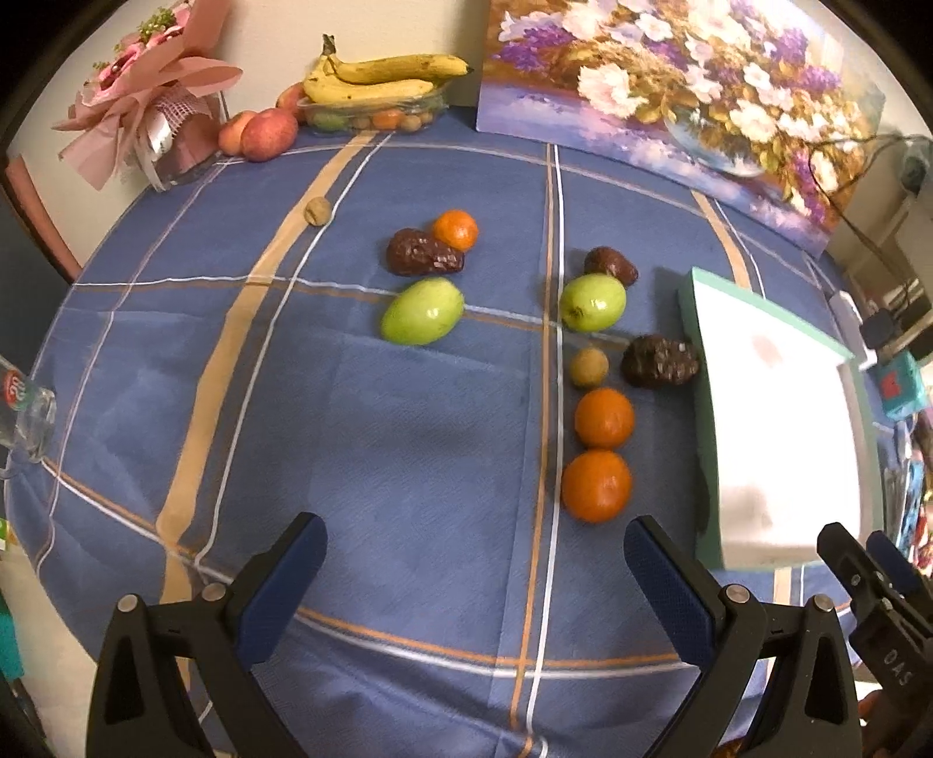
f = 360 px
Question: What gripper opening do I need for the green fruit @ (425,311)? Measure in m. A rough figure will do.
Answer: The green fruit @ (425,311): about 0.05m.

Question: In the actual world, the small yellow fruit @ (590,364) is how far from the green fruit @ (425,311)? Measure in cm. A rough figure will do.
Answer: approx 10cm

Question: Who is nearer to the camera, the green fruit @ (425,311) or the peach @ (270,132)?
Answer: The green fruit is closer to the camera.

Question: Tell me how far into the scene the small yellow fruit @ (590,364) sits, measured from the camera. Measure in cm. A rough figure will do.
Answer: The depth is 20cm.

